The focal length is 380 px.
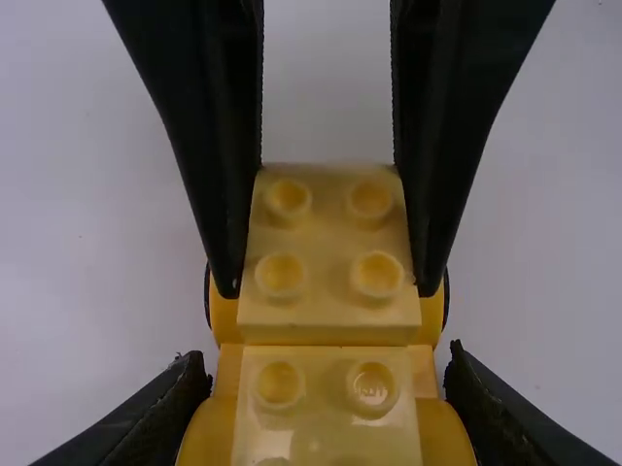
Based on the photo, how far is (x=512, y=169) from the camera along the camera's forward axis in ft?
0.495

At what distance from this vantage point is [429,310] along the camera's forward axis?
3.47 inches

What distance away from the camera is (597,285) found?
12.3 cm

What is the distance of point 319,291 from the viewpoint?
0.071 meters

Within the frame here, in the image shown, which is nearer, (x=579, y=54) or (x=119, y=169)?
(x=119, y=169)

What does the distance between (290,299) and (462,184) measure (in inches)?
1.42

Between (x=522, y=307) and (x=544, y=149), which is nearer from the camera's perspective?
(x=522, y=307)

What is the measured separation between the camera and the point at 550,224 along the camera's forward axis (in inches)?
5.36

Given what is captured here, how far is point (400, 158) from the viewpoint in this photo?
0.085 m

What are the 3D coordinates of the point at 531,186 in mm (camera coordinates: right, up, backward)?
(82, 19, -146)

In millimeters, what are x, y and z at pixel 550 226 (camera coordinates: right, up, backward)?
(83, 4, -136)

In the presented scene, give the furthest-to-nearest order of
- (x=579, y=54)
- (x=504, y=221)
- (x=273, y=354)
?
(x=579, y=54)
(x=504, y=221)
(x=273, y=354)

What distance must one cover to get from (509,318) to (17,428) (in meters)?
0.143

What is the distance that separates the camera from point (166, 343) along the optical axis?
0.374ft

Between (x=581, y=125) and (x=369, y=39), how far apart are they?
0.112 meters

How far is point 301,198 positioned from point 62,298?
0.096 m

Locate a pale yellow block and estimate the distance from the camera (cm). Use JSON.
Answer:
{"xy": [328, 248], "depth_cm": 7.5}

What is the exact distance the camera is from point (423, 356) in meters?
0.086
